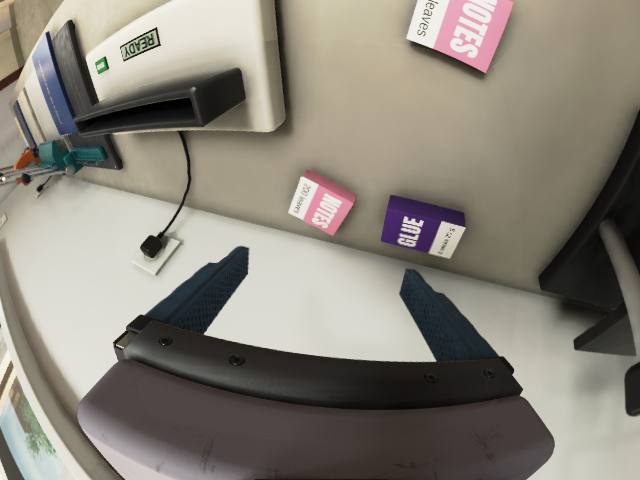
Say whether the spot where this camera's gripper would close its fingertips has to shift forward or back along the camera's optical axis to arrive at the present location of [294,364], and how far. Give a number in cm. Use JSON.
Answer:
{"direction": "back", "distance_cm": 13.8}

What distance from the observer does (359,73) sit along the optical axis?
0.22m

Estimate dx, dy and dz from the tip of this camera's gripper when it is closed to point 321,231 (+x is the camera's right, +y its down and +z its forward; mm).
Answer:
(-3, -40, 208)

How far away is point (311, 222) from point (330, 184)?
0.236ft

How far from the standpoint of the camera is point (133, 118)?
23.4 cm

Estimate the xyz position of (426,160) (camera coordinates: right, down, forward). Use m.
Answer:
(0.120, -0.090, 0.263)

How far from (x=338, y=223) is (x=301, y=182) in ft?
0.26

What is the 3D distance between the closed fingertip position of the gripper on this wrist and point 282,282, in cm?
19.0

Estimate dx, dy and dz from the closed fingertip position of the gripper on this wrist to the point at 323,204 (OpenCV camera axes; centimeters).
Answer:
(-0.1, -7.4, 13.6)

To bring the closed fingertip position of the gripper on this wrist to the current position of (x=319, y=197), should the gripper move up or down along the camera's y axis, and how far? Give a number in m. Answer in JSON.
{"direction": "up", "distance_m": 0.082}

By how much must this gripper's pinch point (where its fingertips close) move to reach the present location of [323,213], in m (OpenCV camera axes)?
(0.000, -0.063, 0.148)

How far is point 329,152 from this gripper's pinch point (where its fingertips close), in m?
0.17

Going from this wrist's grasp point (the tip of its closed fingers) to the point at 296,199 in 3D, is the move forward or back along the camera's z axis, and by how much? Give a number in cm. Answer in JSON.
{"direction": "forward", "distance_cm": 14.7}

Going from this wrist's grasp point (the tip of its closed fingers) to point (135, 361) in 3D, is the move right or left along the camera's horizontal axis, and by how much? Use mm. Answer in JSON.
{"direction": "left", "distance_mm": 57}

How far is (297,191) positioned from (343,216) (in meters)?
0.07

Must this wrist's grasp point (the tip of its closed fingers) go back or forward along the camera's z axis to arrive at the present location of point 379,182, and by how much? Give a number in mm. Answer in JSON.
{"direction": "forward", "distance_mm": 102}

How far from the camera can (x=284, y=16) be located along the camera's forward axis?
0.627 ft

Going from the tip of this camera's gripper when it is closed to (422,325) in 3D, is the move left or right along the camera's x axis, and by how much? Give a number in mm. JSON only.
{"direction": "right", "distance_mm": 62}

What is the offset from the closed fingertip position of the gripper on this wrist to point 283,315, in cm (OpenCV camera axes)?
(-5.6, 7.9, 13.9)

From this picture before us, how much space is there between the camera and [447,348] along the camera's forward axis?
11.5 centimetres
